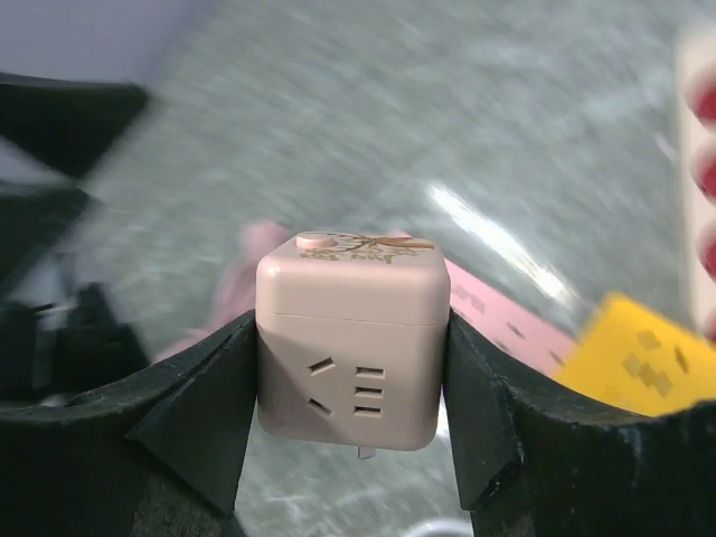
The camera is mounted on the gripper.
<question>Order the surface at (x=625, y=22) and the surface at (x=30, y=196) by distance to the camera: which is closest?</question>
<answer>The surface at (x=30, y=196)</answer>
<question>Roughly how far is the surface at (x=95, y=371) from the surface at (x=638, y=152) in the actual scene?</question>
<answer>Approximately 49cm</answer>
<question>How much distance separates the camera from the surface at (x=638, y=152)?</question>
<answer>Approximately 28cm</answer>
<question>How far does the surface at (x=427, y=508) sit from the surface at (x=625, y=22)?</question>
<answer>Approximately 36cm</answer>
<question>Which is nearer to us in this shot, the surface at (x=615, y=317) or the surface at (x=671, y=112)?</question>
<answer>The surface at (x=615, y=317)</answer>
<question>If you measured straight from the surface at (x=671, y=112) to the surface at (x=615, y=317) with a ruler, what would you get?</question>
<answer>Approximately 17cm</answer>
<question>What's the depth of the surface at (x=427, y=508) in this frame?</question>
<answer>Approximately 29cm</answer>
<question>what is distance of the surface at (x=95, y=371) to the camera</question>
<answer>Approximately 42cm</answer>
